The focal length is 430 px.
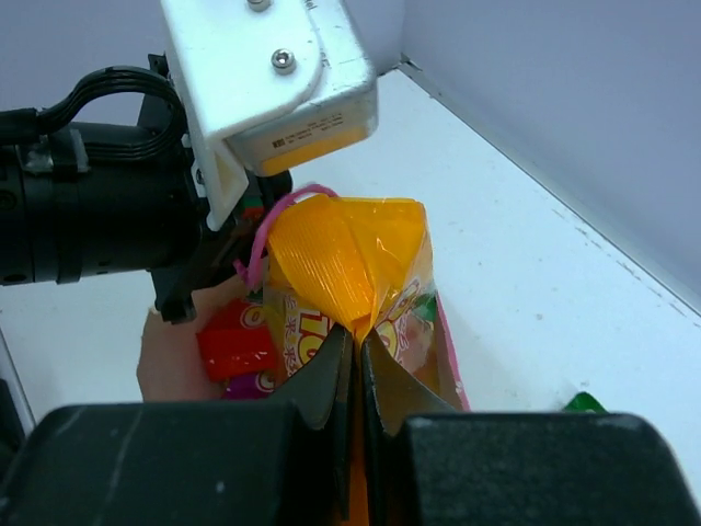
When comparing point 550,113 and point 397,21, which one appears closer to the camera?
point 550,113

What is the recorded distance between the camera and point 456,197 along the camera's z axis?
2.030 feet

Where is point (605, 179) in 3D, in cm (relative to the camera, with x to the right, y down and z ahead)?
(33.6, -12.4, 58.3)

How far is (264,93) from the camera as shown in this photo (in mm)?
95

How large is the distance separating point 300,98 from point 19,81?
53.4 centimetres

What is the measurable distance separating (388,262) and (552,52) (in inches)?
21.58

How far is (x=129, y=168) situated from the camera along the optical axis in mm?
139

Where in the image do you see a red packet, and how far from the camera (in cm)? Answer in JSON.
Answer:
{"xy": [234, 352], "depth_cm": 28.1}

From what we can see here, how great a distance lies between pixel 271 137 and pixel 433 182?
55.4cm

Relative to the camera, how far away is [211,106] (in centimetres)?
9.4

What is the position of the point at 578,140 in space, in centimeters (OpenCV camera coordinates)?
(30.1, -17.7, 58.6)

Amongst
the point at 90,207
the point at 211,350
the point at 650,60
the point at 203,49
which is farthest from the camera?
the point at 650,60

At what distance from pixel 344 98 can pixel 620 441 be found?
0.089 meters

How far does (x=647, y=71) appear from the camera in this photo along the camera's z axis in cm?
46.9

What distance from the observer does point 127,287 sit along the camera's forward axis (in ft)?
1.790

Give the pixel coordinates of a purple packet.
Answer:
(259,384)

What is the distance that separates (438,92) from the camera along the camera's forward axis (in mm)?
732

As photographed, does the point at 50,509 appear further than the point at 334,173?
No

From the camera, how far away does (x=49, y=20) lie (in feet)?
1.438
